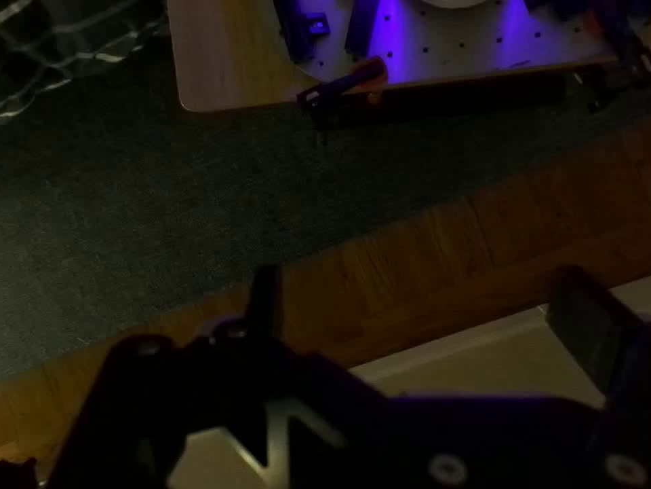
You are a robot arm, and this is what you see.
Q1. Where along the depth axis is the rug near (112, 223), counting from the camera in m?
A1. About 1.69 m

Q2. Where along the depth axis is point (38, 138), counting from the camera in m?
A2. About 1.69 m

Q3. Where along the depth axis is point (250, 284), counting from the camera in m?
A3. About 1.64 m

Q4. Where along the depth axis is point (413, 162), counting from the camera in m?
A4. About 1.49 m

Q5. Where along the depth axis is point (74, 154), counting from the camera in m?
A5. About 1.67 m

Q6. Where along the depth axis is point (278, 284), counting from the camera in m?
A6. About 0.15 m

